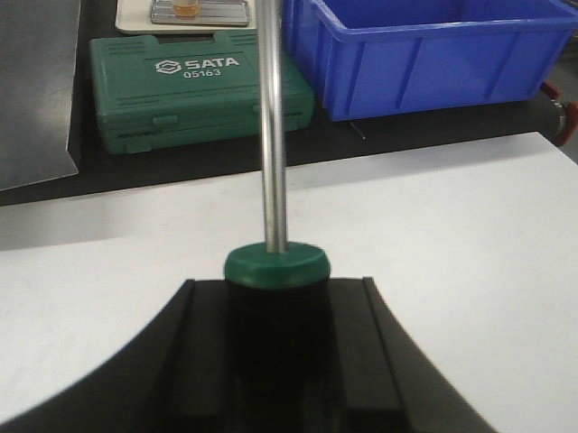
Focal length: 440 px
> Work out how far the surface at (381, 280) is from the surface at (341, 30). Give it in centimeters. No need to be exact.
Just about 37 cm.
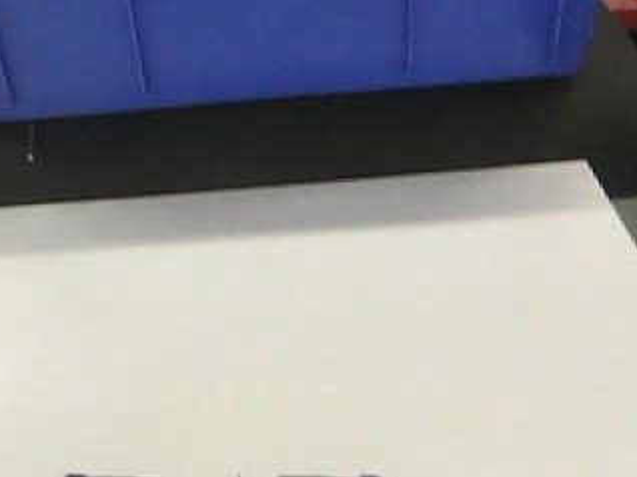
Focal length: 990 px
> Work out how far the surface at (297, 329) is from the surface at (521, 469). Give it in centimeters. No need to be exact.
Just about 15 cm.
